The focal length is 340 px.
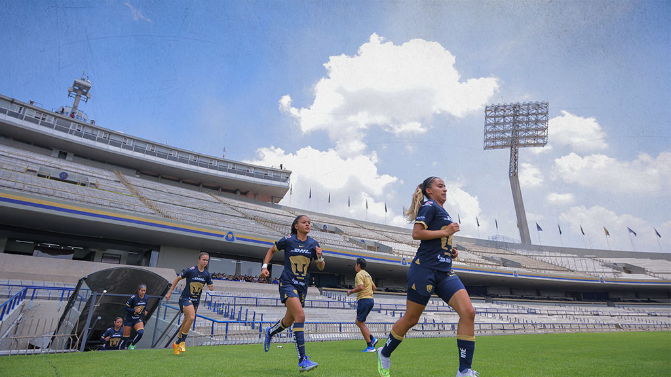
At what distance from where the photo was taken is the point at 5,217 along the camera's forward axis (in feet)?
71.2

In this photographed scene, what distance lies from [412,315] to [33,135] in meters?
48.6

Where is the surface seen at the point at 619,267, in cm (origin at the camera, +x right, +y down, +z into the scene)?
(4023, 1118, 4819)

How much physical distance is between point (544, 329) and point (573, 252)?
4522 centimetres

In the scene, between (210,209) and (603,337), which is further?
(210,209)

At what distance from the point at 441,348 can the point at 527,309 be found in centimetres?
2585

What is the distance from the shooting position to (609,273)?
44.7 metres

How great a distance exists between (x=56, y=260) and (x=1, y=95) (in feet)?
94.9

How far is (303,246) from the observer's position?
5.13 meters

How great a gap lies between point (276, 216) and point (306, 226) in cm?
3660

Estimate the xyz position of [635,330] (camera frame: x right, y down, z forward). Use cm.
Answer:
(1835, 871, 2078)

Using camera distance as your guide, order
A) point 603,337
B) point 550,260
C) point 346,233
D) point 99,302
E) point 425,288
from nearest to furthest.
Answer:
point 425,288
point 99,302
point 603,337
point 346,233
point 550,260

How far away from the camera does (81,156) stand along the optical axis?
1649 inches

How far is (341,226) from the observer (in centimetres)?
4609

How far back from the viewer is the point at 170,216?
25.6 m

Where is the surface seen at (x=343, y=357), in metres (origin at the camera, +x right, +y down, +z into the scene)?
(0.13, 2.97, 5.96)

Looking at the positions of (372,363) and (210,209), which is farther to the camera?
(210,209)

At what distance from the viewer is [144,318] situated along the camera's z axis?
365 inches

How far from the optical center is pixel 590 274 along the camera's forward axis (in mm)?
42750

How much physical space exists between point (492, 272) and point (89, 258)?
35930mm

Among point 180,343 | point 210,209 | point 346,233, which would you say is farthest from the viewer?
point 346,233

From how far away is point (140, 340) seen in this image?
10.1 metres

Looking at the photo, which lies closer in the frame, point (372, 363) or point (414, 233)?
point (414, 233)
